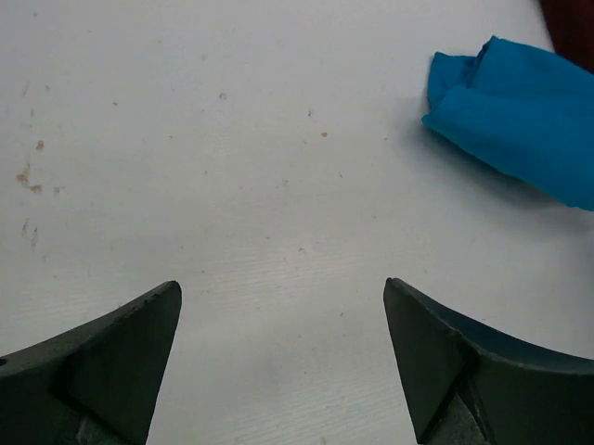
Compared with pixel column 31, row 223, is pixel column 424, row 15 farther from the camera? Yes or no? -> yes
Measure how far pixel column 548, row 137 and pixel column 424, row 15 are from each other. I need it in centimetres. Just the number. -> 23.4
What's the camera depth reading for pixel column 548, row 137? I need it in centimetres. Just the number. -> 33.9
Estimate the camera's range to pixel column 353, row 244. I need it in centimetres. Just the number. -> 35.2
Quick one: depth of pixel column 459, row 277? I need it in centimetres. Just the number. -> 37.6
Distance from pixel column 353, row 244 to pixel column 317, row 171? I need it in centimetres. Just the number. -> 8.0
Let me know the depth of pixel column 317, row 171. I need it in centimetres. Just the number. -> 36.2
